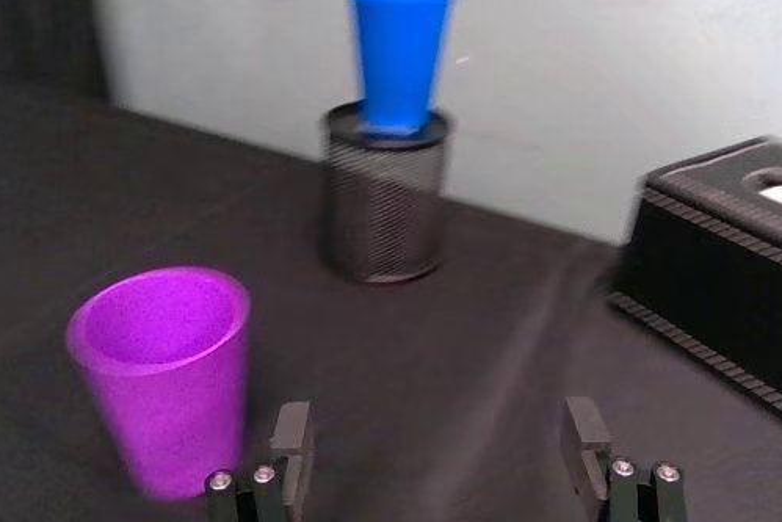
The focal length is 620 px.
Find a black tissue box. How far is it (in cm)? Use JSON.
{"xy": [778, 295], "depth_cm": 29.8}
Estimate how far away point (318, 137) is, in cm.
91.6
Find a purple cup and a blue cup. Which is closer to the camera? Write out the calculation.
Purple cup: pixel (159, 342), depth ≈ 28.1 cm
Blue cup: pixel (401, 16), depth ≈ 35.0 cm
Comparison: 28.1 < 35.0
Closer: purple cup
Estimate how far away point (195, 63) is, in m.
0.988
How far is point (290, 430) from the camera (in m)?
0.153
